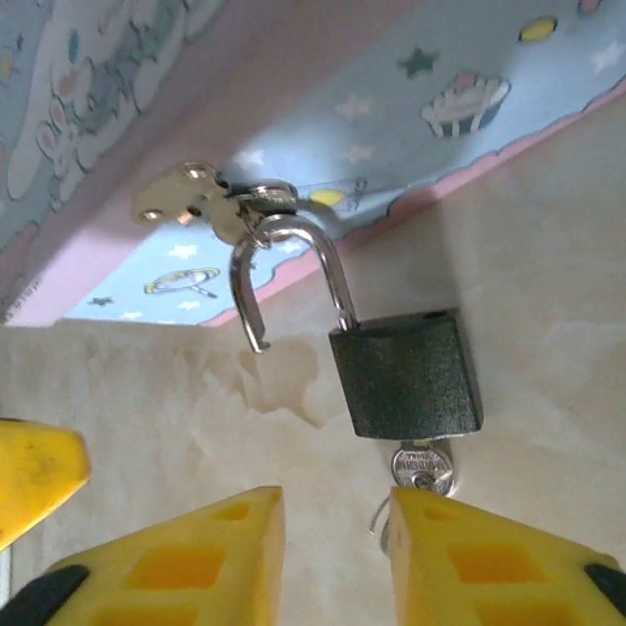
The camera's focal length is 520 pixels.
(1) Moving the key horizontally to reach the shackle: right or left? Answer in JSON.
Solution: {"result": "left"}
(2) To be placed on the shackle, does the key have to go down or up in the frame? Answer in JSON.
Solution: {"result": "up"}
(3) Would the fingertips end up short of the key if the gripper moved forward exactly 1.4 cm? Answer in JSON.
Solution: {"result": true}
